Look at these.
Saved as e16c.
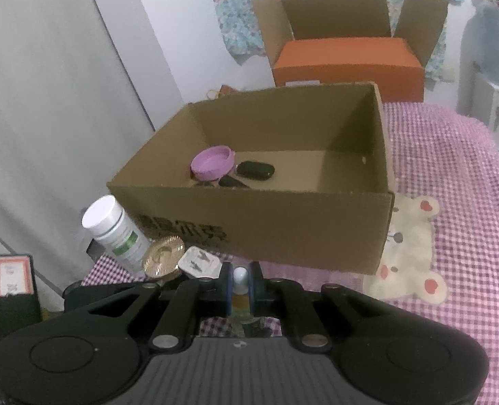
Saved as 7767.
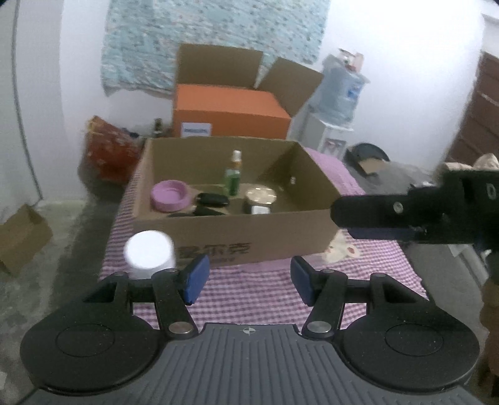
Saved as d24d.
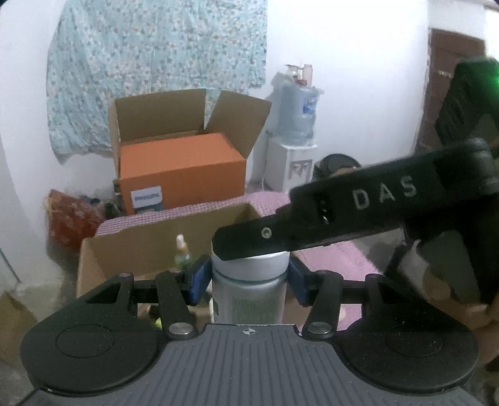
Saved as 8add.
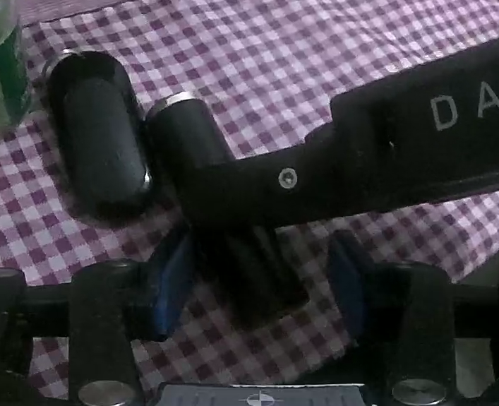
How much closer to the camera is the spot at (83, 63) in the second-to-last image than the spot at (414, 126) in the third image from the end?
100.2 centimeters
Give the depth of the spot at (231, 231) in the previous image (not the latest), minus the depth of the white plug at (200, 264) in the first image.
-12.2 centimeters
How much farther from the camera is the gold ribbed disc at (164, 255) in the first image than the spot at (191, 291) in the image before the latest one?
15.8 centimeters
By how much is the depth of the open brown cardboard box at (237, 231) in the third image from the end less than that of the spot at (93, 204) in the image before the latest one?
77.7 centimeters
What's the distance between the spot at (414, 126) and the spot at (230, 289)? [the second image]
243.0 centimeters
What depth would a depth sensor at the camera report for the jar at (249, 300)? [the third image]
12.3 centimeters
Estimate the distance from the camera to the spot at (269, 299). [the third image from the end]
31.2 centimeters
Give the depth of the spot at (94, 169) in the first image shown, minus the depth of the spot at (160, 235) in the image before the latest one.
65.8 centimeters
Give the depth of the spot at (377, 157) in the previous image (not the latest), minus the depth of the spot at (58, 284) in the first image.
133.5 centimeters
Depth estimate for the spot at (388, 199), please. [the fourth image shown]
9.5 centimeters
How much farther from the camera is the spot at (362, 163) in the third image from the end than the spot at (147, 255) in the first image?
144.8 centimeters
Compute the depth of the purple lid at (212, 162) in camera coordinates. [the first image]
42.5 centimeters
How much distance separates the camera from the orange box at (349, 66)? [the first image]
54.0 centimeters
